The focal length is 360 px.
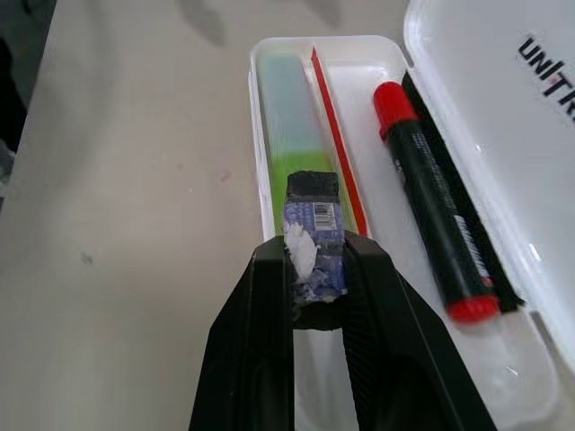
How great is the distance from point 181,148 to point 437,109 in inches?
5.08

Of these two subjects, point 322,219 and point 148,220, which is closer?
point 322,219

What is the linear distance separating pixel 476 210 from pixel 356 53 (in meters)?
0.118

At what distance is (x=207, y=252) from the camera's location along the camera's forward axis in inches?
5.75

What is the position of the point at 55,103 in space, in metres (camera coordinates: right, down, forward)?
(-0.121, -0.061, 0.189)

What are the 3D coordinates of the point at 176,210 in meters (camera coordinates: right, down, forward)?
(-0.046, -0.003, 0.157)

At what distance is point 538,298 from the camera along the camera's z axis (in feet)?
0.446

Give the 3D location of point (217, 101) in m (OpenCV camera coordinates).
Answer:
(-0.034, -0.063, 0.193)

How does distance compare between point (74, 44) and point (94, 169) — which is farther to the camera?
point (74, 44)

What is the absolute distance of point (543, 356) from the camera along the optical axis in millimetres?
127

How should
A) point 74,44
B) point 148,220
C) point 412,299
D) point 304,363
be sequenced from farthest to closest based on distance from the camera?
point 74,44
point 148,220
point 304,363
point 412,299

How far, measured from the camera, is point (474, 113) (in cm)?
16.2

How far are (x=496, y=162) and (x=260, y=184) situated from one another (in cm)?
10.6

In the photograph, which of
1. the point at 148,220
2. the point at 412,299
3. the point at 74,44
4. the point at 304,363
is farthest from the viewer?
the point at 74,44

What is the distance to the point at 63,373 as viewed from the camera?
4.74 inches

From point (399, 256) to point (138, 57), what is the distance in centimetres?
18.7

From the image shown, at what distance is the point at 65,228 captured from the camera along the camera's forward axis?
150mm

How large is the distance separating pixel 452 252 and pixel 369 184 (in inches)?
1.94

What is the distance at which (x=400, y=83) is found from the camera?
20.1cm

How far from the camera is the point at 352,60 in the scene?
21.1 cm

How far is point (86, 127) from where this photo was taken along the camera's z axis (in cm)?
18.1

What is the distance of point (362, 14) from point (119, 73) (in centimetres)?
16.9

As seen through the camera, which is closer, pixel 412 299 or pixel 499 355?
pixel 412 299
